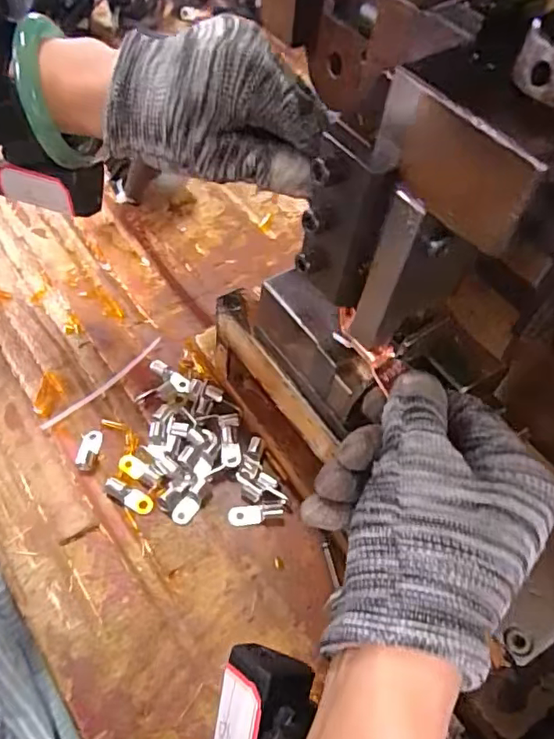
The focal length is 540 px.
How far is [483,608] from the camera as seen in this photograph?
16.6 centimetres

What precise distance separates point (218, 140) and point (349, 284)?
0.102 m

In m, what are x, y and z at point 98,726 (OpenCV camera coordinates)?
(-0.093, 0.187, 0.254)

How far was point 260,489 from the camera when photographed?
337mm

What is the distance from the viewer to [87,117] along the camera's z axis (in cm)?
27.1

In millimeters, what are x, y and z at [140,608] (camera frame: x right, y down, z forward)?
(-80, 140, 293)

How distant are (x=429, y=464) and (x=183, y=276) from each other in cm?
32.4

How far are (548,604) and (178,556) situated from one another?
191mm

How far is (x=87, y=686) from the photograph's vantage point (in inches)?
10.38

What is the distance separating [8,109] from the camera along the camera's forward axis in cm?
26.9

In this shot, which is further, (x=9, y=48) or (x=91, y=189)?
(x=91, y=189)

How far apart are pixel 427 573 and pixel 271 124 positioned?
20.7 centimetres

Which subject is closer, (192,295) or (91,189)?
(91,189)

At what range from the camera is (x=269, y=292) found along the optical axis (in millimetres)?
282

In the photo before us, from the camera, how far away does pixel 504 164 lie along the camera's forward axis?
0.151 meters

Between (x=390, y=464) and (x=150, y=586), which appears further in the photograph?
(x=150, y=586)

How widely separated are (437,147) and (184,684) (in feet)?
0.893

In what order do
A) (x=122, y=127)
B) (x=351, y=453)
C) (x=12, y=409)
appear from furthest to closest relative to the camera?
1. (x=12, y=409)
2. (x=122, y=127)
3. (x=351, y=453)

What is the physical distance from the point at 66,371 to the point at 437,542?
0.305m

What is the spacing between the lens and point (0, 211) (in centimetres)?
48.1

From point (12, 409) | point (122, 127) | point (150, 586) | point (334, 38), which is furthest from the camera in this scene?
point (12, 409)

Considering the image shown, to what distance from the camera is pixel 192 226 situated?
1.629ft

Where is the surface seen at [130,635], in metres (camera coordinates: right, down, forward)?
(-0.084, 0.152, 0.284)
